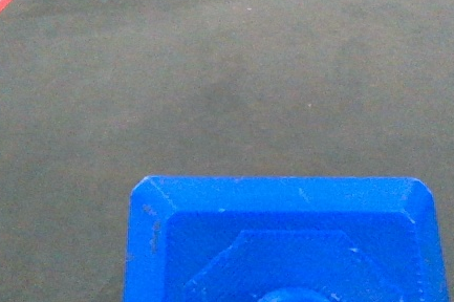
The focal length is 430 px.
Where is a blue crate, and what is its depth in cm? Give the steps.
Pixel: (268, 283)
Edges: (125, 283), (445, 283)
Span in pixels = 445 − 125 = 320 px
Physical span ≈ 4.8 cm
Depth = focal length × physical span ÷ span in pixels = 430 × 4.8 ÷ 320 = 6.5 cm
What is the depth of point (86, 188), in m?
0.482
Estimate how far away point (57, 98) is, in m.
0.671
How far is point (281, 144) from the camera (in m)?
0.514
